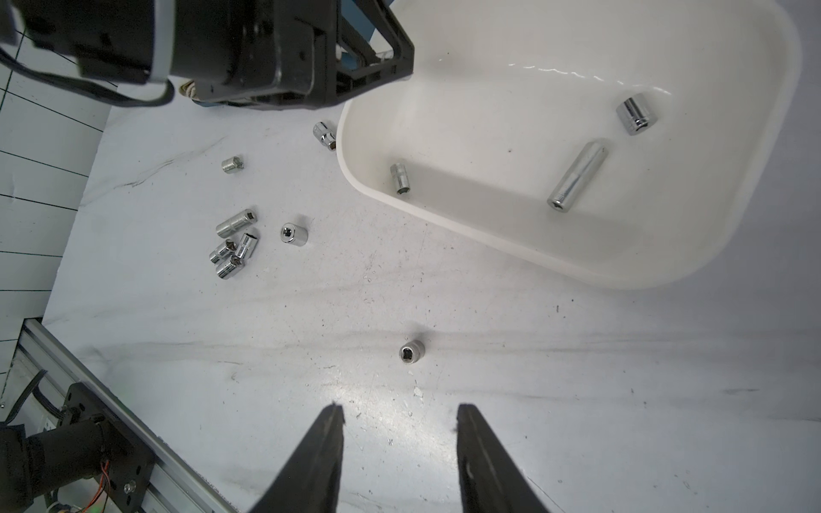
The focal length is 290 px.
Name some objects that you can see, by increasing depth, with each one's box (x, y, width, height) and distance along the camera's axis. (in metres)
1. silver metal socket: [617, 93, 41, 43], 0.206 m
2. silver metal socket: [548, 141, 60, 72], 0.212 m
3. silver metal socket: [399, 340, 26, 24], 0.233 m
4. silver metal socket: [390, 163, 20, 32], 0.265 m
5. silver metal socket: [281, 223, 27, 23], 0.299 m
6. silver metal socket: [313, 122, 23, 29], 0.315 m
7. silver metal socket: [236, 233, 22, 29], 0.325 m
8. silver metal socket: [216, 254, 28, 25], 0.329 m
9. silver metal socket: [216, 209, 41, 30], 0.330 m
10. silver metal socket: [210, 239, 27, 25], 0.337 m
11. silver metal socket: [221, 156, 23, 18], 0.352 m

